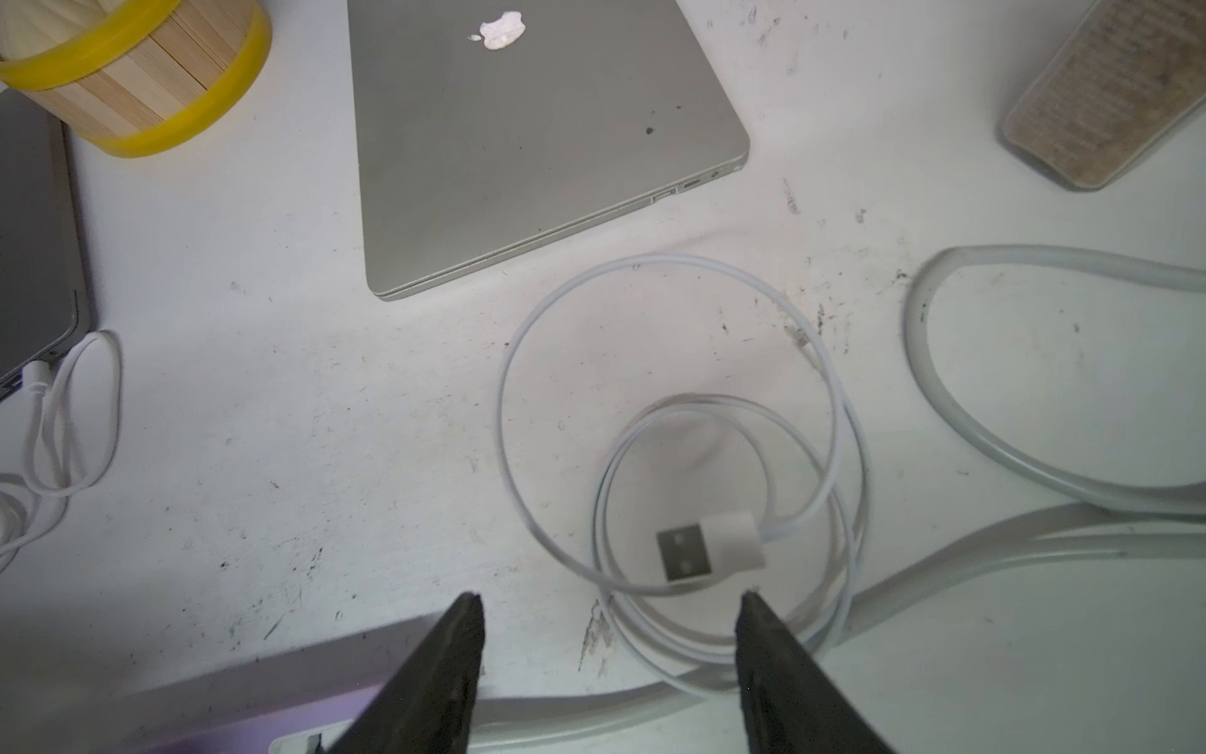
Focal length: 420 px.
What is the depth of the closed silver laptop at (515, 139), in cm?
25.2
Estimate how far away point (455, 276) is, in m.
0.23
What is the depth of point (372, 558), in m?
0.19
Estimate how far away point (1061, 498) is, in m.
0.16
